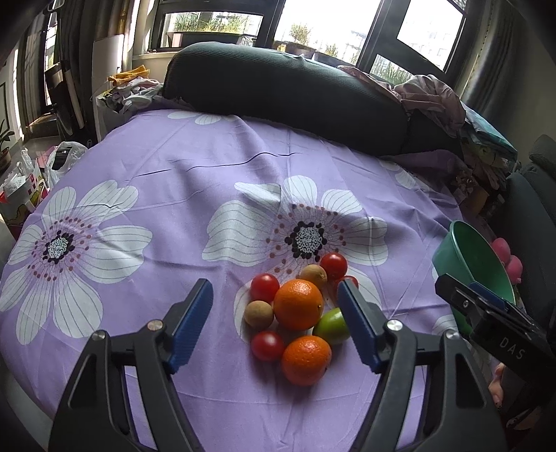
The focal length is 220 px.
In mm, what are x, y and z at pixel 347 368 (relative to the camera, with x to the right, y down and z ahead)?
(64, 130, 156)

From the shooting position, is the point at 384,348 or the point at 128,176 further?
the point at 128,176

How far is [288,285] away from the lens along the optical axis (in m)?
0.17

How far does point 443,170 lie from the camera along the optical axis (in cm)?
53.2

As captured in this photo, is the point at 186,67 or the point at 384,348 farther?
the point at 186,67

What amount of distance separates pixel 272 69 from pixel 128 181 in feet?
1.47

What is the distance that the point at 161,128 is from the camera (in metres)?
0.36

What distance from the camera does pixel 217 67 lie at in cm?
44.0

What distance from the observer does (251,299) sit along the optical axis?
7.21 inches

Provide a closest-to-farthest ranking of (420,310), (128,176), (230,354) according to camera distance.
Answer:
(230,354) < (420,310) < (128,176)

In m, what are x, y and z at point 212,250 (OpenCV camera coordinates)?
(-0.061, 0.022, 0.192)

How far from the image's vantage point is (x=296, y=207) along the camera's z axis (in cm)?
25.4

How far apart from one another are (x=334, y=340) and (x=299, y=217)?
0.14m

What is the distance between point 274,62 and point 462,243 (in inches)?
23.81

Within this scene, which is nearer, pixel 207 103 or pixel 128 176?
pixel 128 176

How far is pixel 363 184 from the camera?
393 mm

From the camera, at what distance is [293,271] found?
223 mm

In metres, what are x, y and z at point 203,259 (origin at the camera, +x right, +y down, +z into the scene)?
(-0.068, 0.031, 0.186)

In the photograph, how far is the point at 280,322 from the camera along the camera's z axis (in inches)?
6.42

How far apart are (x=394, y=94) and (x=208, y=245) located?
68.5 cm

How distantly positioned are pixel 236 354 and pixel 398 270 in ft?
0.71

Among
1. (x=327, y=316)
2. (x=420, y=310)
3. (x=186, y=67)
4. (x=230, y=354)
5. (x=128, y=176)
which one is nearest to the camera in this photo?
(x=230, y=354)

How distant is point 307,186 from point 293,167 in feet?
0.22
